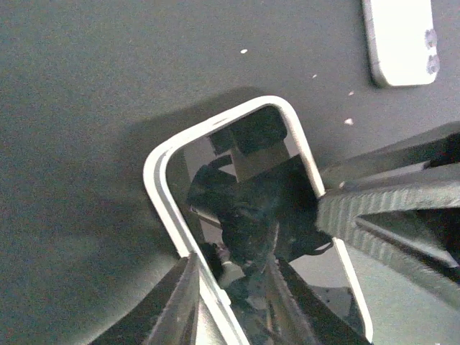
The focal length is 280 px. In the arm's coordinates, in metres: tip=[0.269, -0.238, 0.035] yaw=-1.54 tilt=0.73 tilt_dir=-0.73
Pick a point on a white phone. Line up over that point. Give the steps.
White phone: at (401, 34)
Spot straight below the gripper: (203, 258)
Error right in the picture ≈ 0.140 m
Error up in the picture ≈ 0.133 m
Picture right, in the arm's axes = (cos(yaw), sin(yaw)) = (cos(-1.54), sin(-1.54)) = (0.031, -1.000)
Picture up, in the arm's axes = (-sin(yaw), cos(yaw)) = (1.000, 0.031)
Move = error right * picture right + error up * picture up = 0.140 * (0.031, -1.000) + 0.133 * (1.000, 0.031) = (0.137, -0.136) m
Target = tip + move = (0.269, -0.238) + (0.137, -0.136) = (0.406, -0.374) m
Distance to move = sqrt(0.137^2 + (-0.136)^2) = 0.193 m
Lined up before moving (within 0.02 m)? 0.193 >= 0.02, so no
